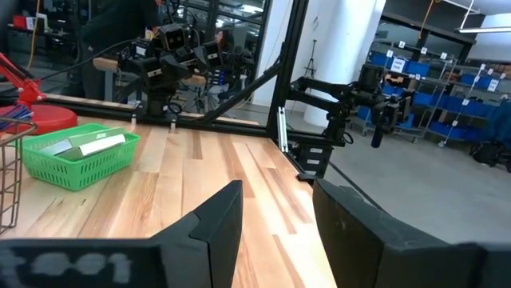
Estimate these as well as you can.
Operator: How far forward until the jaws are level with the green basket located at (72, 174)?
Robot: ~0.233 meters.
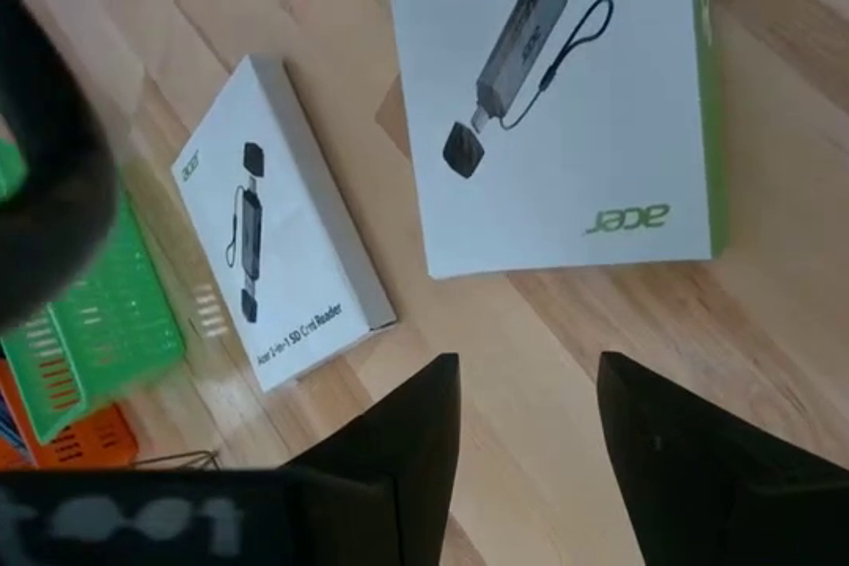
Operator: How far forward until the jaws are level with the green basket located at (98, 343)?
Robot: ~0.133 meters.
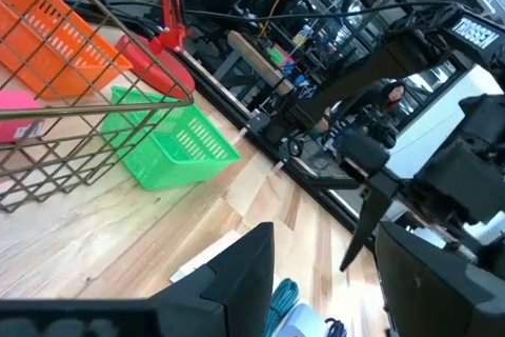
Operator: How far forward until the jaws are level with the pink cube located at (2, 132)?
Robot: ~0.162 meters.
